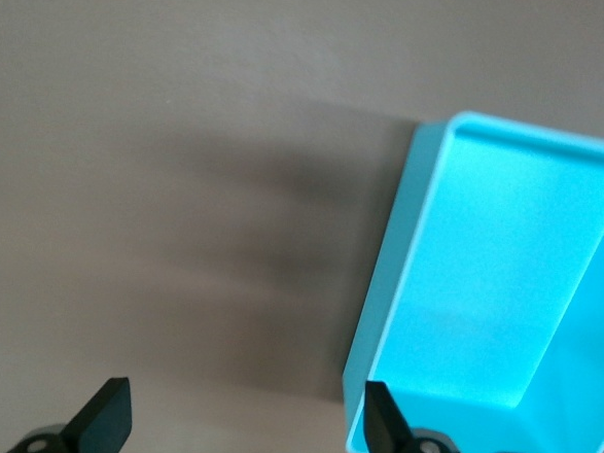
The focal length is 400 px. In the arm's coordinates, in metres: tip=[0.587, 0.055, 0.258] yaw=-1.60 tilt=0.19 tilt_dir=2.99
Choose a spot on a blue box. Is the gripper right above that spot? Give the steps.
Blue box: pixel (490, 294)
Going straight down, the gripper lands at: (269, 227)
Offset right in the image ≈ 0.236 m
Offset up in the image ≈ -0.077 m
Image right, in the arm's axes = (cos(yaw), sin(yaw)) = (cos(-1.60), sin(-1.60)) = (-0.029, -1.000)
Image up, in the arm's axes = (-sin(yaw), cos(yaw)) = (1.000, -0.029)
Move = offset right * image right + offset up * image up = 0.236 * (-0.029, -1.000) + (-0.077) * (1.000, -0.029) = (-0.084, -0.234) m
Goal = tip + move = (0.587, 0.055) + (-0.084, -0.234) = (0.503, -0.179) m
Length of the move = sqrt((-0.084)^2 + (-0.234)^2) = 0.249 m
Lined up (within 0.02 m)? 0.249 >= 0.02, so no
